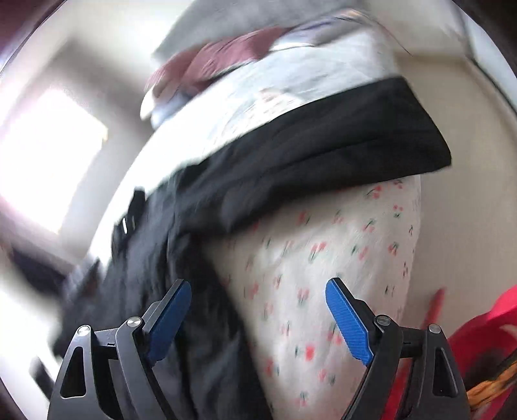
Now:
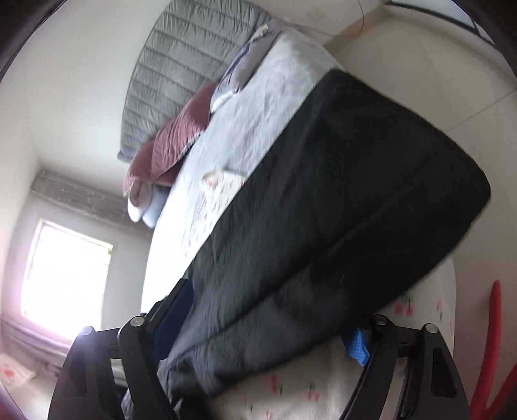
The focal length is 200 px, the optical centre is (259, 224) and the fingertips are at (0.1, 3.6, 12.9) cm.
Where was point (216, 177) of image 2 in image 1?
[273, 94]
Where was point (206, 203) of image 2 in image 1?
[254, 108]
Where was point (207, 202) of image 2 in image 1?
[256, 108]
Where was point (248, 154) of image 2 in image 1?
[313, 89]
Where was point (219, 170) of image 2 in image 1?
[278, 90]
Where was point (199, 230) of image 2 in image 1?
[239, 125]
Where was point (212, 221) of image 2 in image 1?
[260, 120]
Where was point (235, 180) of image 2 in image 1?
[296, 99]
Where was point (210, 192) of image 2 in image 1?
[262, 102]
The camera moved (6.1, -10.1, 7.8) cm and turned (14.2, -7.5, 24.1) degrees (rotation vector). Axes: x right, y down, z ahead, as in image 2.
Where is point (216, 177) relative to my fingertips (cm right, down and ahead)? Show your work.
In image 1: (273, 94)
Lens distortion: too large to triangulate
Depth by eye: about 34.4 cm
Right of the camera: about -7.6 cm
Down from the camera: about -8.5 cm
From the fingertips = (right, down, depth) - fingertips = (-7.6, -8.5, 34.4) - (0.1, 3.6, 12.9) = (-7.7, -12.1, 21.5) cm
Would the fingertips close on that exact spot? no
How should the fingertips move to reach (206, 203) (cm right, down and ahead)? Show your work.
In image 1: (254, 108)
Lens distortion: too large to triangulate
Depth by eye: about 36.3 cm
Right of the camera: about -9.8 cm
Down from the camera: about -3.9 cm
From the fingertips = (right, down, depth) - fingertips = (-9.8, -3.9, 36.3) - (0.1, 3.6, 12.9) = (-9.9, -7.5, 23.4) cm
Would the fingertips close on that exact spot? no
